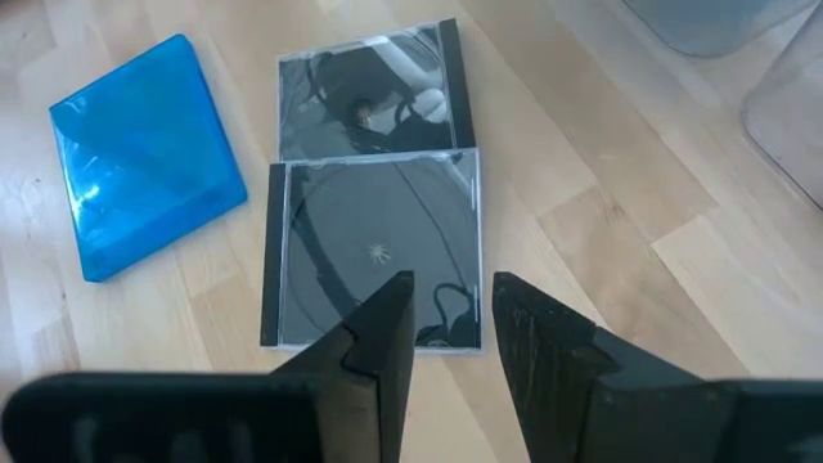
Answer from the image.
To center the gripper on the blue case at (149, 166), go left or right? Easy: left.
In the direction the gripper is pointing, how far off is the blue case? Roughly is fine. About 22 centimeters, forward only.
